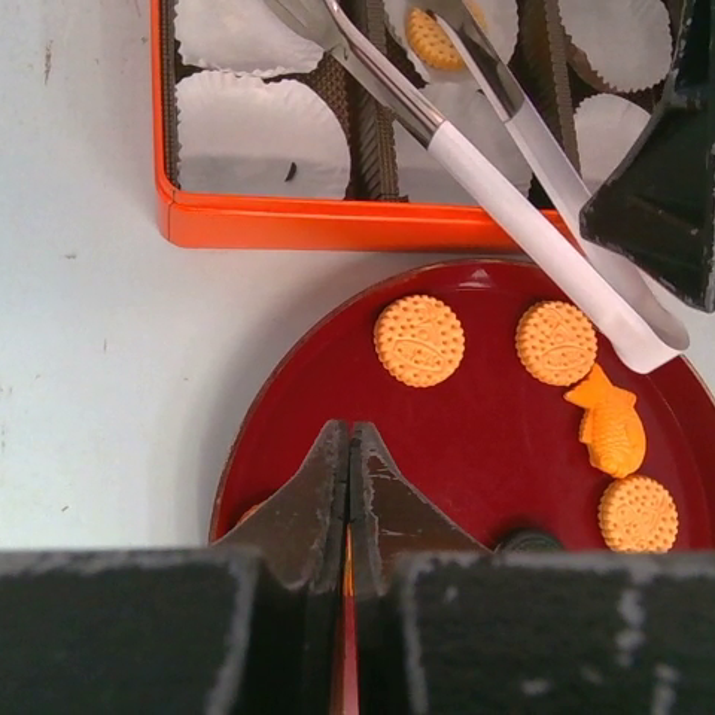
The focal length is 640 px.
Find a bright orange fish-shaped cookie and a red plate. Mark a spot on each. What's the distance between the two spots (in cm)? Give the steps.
Bright orange fish-shaped cookie: at (611, 432), depth: about 34.8 cm
Red plate: at (478, 432), depth: about 34.3 cm
Offset across the image: about 7.3 cm
Depth offset = 34.8 - 34.3 = 0.5 cm
Straight-line distance = sqrt(offset across the image^2 + depth offset^2) = sqrt(7.3^2 + 0.5^2) = 7.3 cm
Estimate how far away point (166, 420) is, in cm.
30.4
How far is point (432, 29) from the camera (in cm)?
36.0
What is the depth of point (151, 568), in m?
0.034
